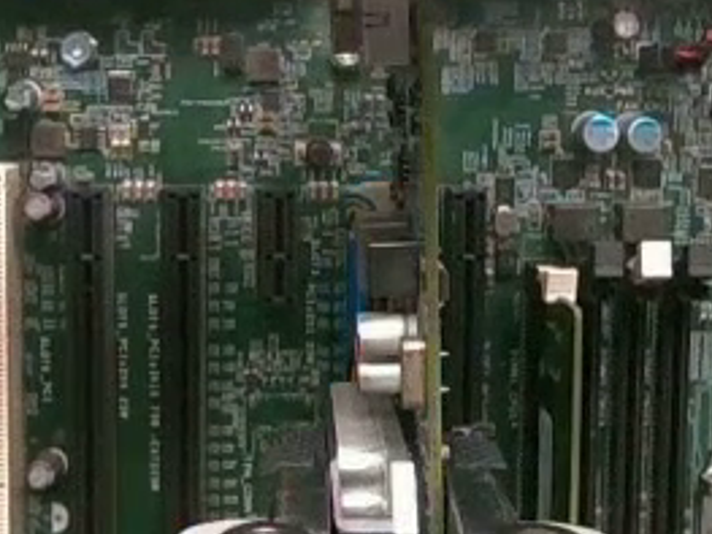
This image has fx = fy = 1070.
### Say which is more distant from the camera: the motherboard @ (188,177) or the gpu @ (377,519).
motherboard

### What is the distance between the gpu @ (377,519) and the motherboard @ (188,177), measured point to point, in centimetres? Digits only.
12.0

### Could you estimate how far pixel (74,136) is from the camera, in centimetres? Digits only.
23.0

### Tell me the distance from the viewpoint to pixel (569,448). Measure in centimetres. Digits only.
22.9

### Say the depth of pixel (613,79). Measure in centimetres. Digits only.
23.7

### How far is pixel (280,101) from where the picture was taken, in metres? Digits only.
0.233

